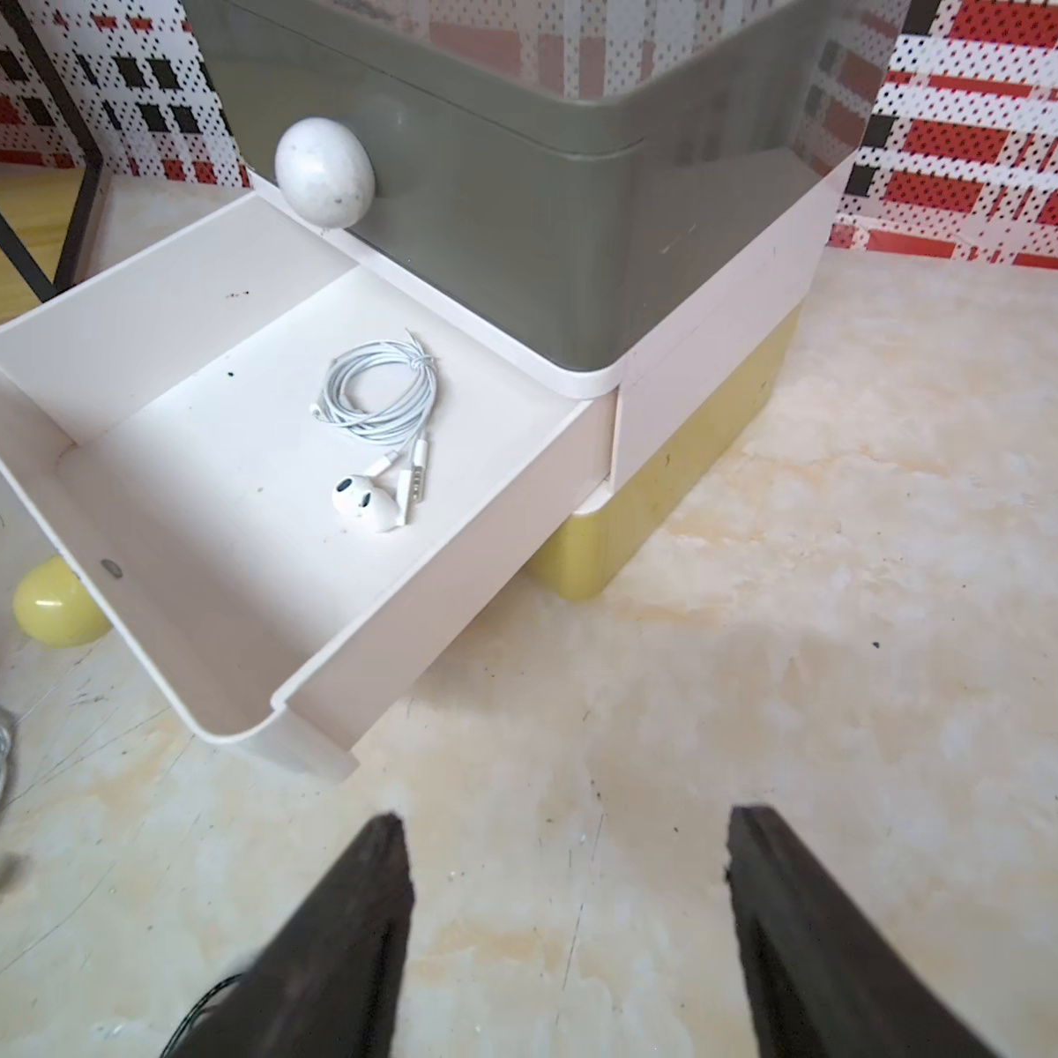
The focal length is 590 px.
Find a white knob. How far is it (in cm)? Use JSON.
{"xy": [326, 178], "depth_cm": 18.1}
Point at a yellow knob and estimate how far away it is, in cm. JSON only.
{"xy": [56, 611], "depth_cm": 18.9}
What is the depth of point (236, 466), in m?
0.255
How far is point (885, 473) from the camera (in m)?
0.366
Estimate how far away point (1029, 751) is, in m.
0.275
